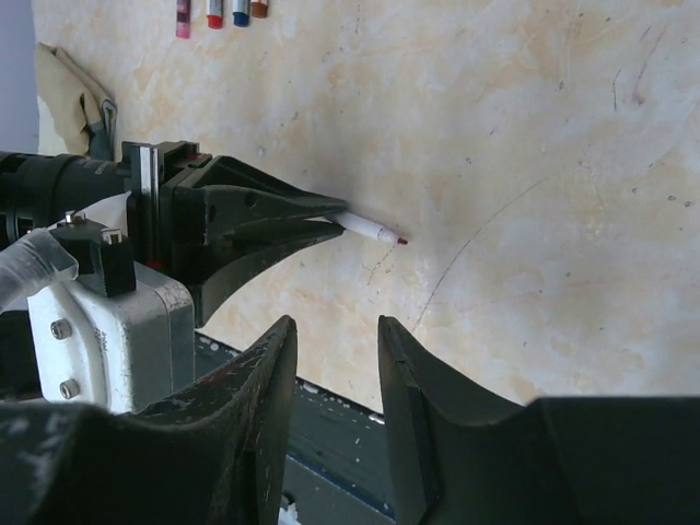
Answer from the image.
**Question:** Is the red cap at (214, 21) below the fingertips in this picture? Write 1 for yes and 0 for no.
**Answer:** 0

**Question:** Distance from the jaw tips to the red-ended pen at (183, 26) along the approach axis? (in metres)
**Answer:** 0.297 m

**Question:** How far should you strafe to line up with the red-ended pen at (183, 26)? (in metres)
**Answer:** 0.133 m left

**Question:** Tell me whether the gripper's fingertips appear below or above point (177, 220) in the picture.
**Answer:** below

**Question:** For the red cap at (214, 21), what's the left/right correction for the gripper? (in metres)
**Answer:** 0.097 m left

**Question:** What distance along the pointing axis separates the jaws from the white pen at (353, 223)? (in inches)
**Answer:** 4.1 in

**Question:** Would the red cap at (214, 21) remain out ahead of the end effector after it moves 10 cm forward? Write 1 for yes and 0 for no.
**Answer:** 1

